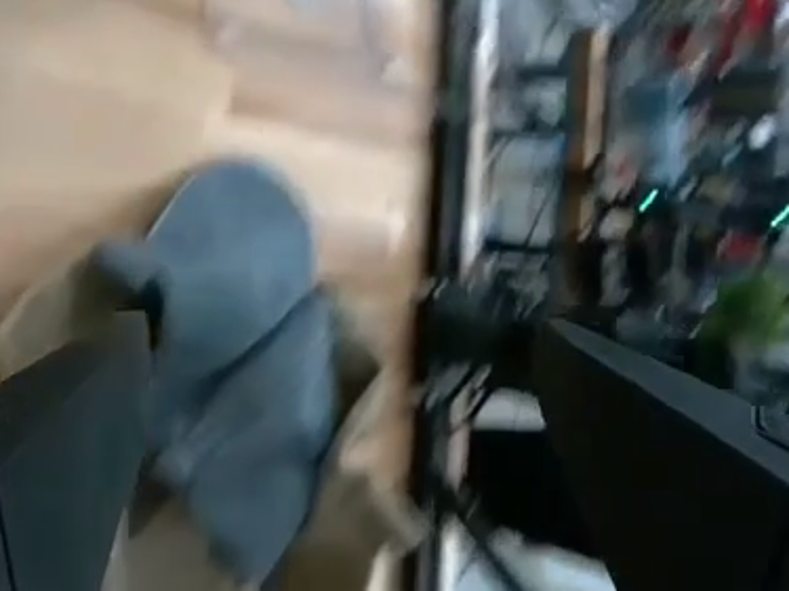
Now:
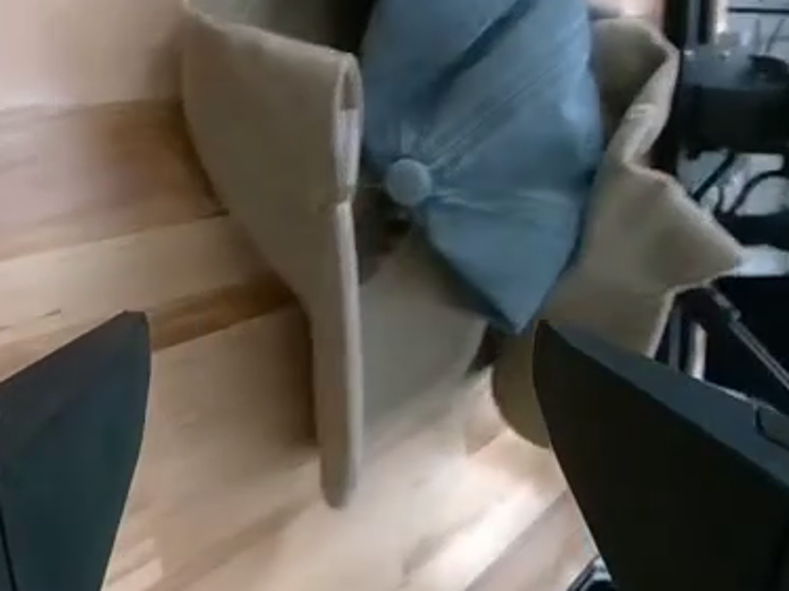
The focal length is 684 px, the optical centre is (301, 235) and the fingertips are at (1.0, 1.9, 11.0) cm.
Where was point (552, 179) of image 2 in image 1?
[289, 463]
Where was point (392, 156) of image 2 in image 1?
[163, 443]
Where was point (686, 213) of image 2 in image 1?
[381, 499]
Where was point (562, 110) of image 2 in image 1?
[300, 412]
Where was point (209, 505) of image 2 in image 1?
out of view
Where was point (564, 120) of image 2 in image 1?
[301, 420]
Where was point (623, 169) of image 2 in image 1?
[339, 464]
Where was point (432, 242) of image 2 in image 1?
[192, 510]
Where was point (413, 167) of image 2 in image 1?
[179, 455]
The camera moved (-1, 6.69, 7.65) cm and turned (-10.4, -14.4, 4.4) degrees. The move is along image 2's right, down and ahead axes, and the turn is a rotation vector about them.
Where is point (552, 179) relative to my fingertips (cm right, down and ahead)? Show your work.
In image 1: (289, 463)
Lens distortion: small
Without the rotation = (289, 463) rotated by (10.4, 14.4, -4.4) degrees = (474, 329)
Disparity in y = 329 − 179 = 150 px
Pixels from centre = 329 − 235 = 94 px
Depth = (focal length × move down − pixels from centre × move ahead) ÷ disparity = (684 × 6.69 − 94 × 7.65) ÷ 150 = (4575.96 − 719.1) ÷ 150 = 3856.86 ÷ 150 = 25.7 cm
Right of the camera = (x − centre x) × depth ÷ focal length = (552 − 301) × 25.7 ÷ 684 = 9.4 cm
Down from the camera = (y − centre y) × depth ÷ focal length = (179 − 235) × 25.7 ÷ 684 = -2.1 cm
From the fingertips = (right, down, depth) − fingertips = (9.4, -2.1, 25.7) − (1.0, 1.9, 11.0) = (8.4, -4.0, 14.7) cm
Between the fingers? no
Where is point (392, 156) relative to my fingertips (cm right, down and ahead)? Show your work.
In image 1: (163, 443)
Lens distortion: small
Without the rotation = (163, 443) rotated by (10.4, 14.4, -4.4) degrees = (350, 313)
Disparity in y = 313 − 156 = 157 px
Pixels from centre = 313 − 235 = 78 px
Depth = (focal length × move down − pixels from centre × move ahead) ÷ disparity = (684 × 6.69 − 78 × 7.65) ÷ 157 = (4575.96 − 596.7) ÷ 157 = 3979.26 ÷ 157 = 25.3 cm
Right of the camera = (x − centre x) × depth ÷ focal length = (392 − 301) × 25.3 ÷ 684 = 3.4 cm
Down from the camera = (y − centre y) × depth ÷ focal length = (156 − 235) × 25.3 ÷ 684 = -2.9 cm
From the fingertips = (right, down, depth) − fingertips = (3.4, -2.9, 25.3) − (1.0, 1.9, 11.0) = (2.4, -4.8, 14.3) cm
Between the fingers? no
